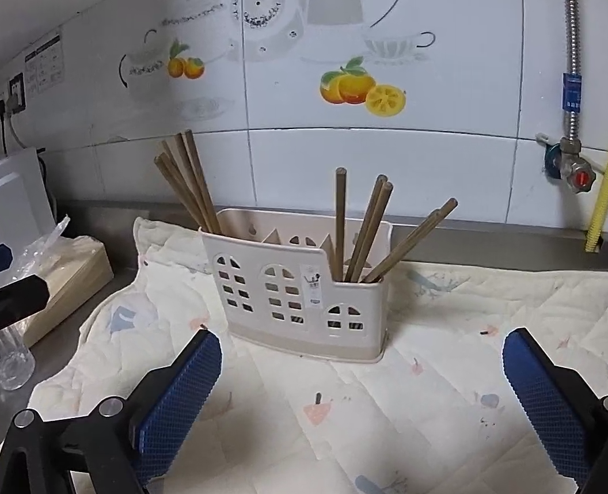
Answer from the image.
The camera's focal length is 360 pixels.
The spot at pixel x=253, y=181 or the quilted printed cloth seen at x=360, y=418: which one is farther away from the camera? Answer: The spot at pixel x=253, y=181, it's more distant.
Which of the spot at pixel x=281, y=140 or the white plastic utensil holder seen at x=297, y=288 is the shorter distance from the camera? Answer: Should be the white plastic utensil holder seen at x=297, y=288.
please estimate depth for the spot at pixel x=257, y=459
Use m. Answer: It's 0.275 metres away.
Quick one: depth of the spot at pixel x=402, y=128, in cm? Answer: I'd say 37.5 centimetres.
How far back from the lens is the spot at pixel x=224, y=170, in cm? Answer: About 48.0 centimetres from the camera.
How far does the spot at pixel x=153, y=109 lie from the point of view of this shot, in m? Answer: Depth: 0.470 metres.
